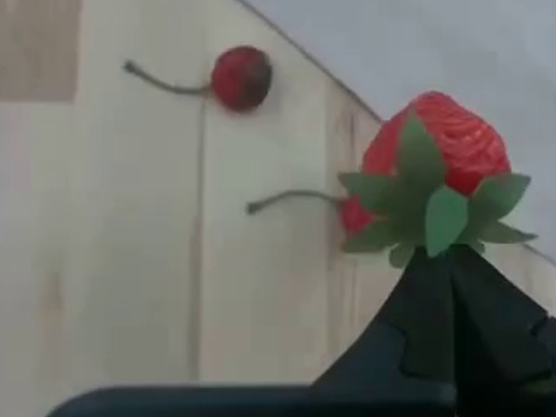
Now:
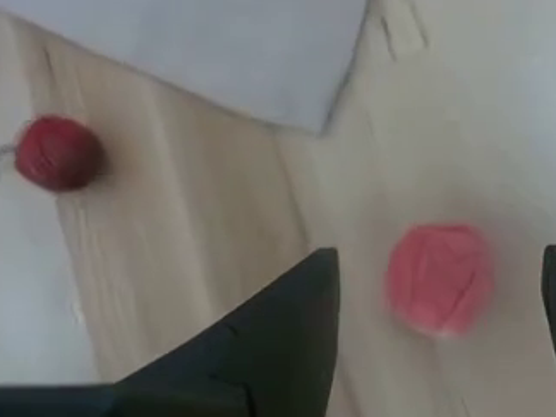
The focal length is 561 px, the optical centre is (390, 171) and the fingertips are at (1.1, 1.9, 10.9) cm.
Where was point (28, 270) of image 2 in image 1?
[283, 309]
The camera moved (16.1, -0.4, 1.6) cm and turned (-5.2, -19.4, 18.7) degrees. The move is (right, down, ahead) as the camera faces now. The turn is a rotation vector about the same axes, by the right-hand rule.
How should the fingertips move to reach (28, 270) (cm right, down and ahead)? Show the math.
Match in image 1: (283, 309)
Lens distortion: small
Without the rotation = (283, 309) rotated by (5.2, 19.4, -18.7) degrees = (513, 253)
Parallax in x = 513 - 28 = 485 px
Pixels from centre = 513 - 390 = 123 px
Depth = (focal length × move right - pixels from centre × move ahead) / parallax = (561 × 16.1 - 123 × 1.6) / 485 = (9032.1 - 196.8) / 485 = 8835.3 / 485 = 18.2 cm
Right of the camera ≈ -11.9 cm
Down from the camera ≈ 3.2 cm
Offset = (right, down, depth) - fingertips = (-11.9, 3.2, 18.2) - (1.1, 1.9, 10.9) = (-13.0, 1.3, 7.3) cm
Would closing now pinch that exact spot? no
